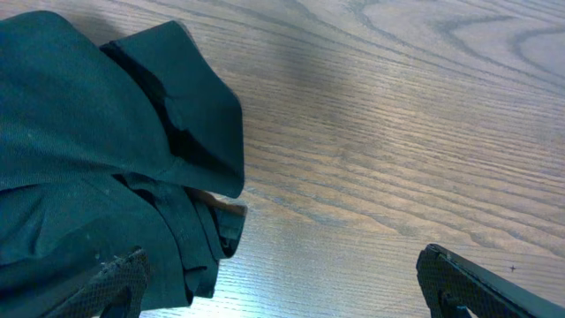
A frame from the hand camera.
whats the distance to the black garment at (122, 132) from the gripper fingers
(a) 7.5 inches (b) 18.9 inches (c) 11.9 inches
a
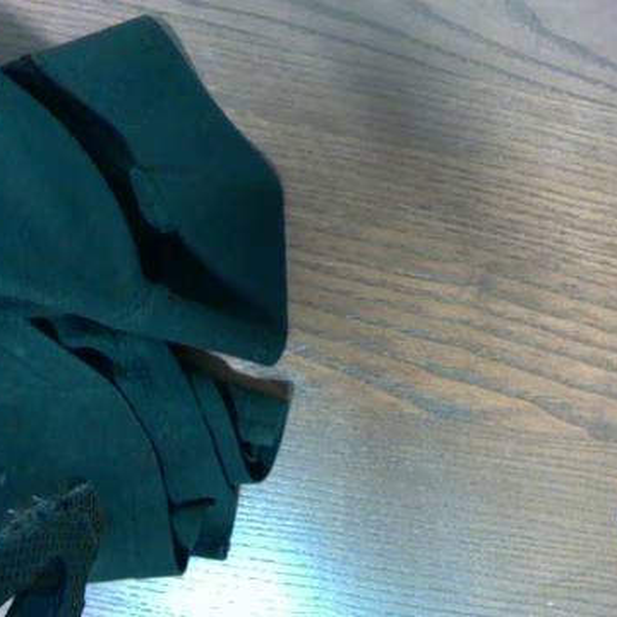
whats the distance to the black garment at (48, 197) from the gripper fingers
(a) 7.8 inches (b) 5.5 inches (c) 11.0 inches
a
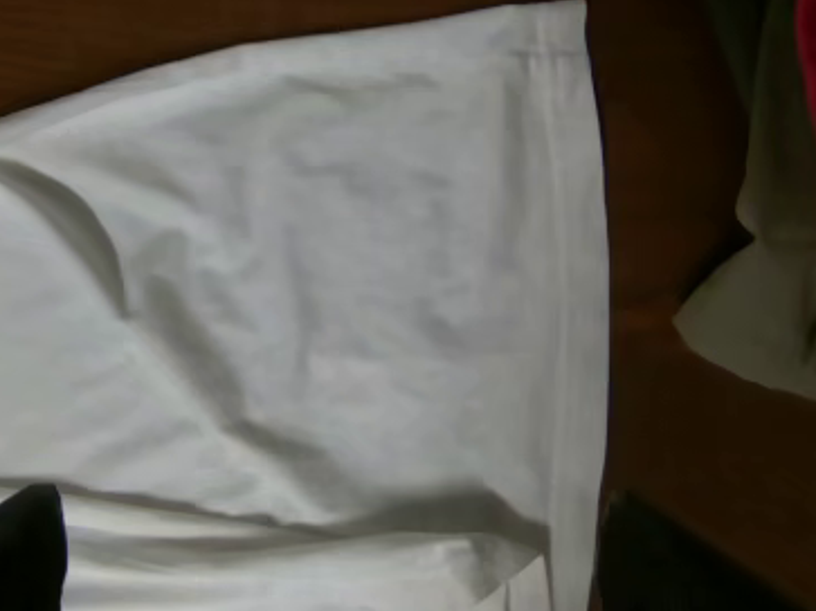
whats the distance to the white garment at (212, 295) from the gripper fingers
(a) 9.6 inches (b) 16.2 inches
a
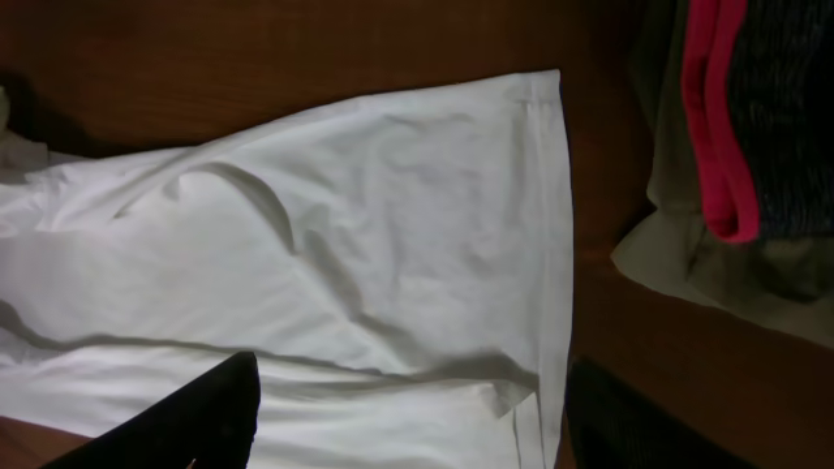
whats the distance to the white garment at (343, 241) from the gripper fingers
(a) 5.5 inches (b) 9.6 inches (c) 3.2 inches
b
